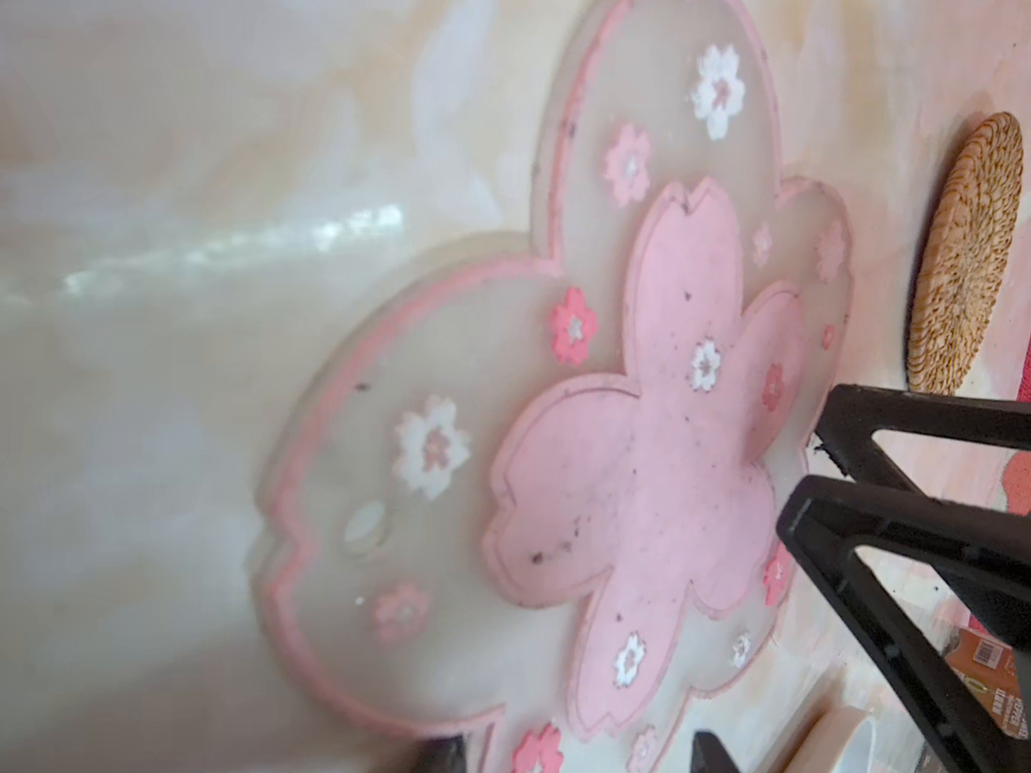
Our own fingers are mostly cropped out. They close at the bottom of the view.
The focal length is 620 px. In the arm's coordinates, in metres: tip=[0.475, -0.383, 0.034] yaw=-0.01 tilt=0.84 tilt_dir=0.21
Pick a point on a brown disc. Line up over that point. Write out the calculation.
Brown disc: at (980, 198)
Where the gripper would land: (514, 708)
Error right in the image: about 0.220 m
Error up in the image: about 0.074 m
Image right, in the arm's axes = (cos(yaw), sin(yaw)) = (cos(-0.01), sin(-0.01)) = (1.000, -0.010)
Image up, in the arm's axes = (-sin(yaw), cos(yaw)) = (0.010, 1.000)
Move = error right * image right + error up * image up = 0.220 * (1.000, -0.010) + 0.074 * (0.010, 1.000) = (0.221, 0.072) m
New position = tip + move = (0.475, -0.383) + (0.221, 0.072) = (0.696, -0.311) m
Length of the move = sqrt(0.221^2 + 0.072^2) = 0.232 m
Lined up before moving (within 0.02 m)? 0.232 >= 0.02, so no
